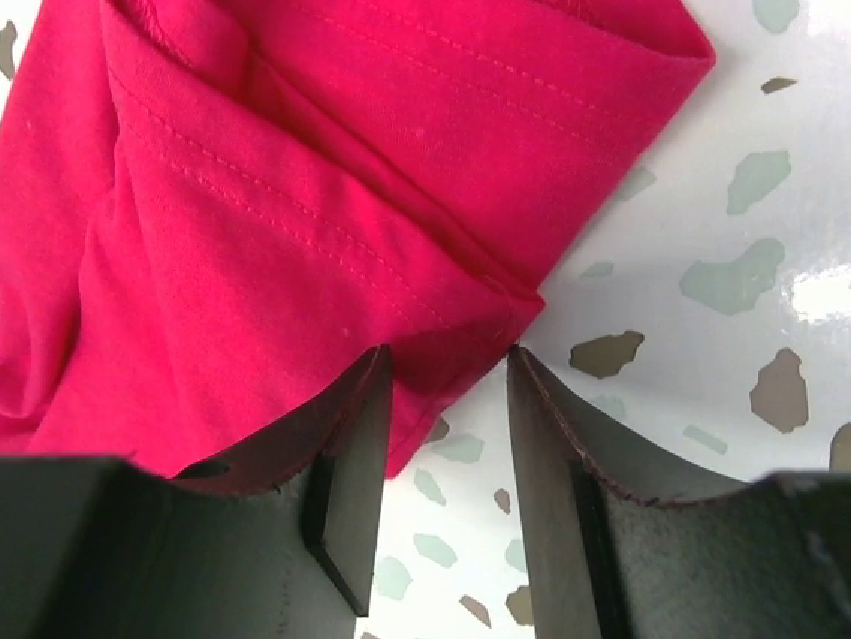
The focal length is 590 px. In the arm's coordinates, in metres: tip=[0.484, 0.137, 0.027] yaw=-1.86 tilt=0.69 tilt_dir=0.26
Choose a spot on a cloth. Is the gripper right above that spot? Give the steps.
Cloth: at (296, 145)
Where the gripper would land: (447, 361)
Gap right in the picture: about -0.031 m
Gap up in the picture: about 0.052 m
Picture right, in the arm's axes = (cos(yaw), sin(yaw)) = (cos(-1.86), sin(-1.86)) = (-0.285, -0.958)
Picture up, in the arm's axes = (-sin(yaw), cos(yaw)) = (0.958, -0.285)
Move = gap right * picture right + gap up * picture up = -0.031 * (-0.285, -0.958) + 0.052 * (0.958, -0.285) = (0.059, 0.015) m
New position = tip + move = (0.484, 0.137) + (0.059, 0.015) = (0.543, 0.152) m
Length of the move = sqrt(0.059^2 + 0.015^2) = 0.061 m
Lined up (within 0.02 m)? 0.061 >= 0.02, so no
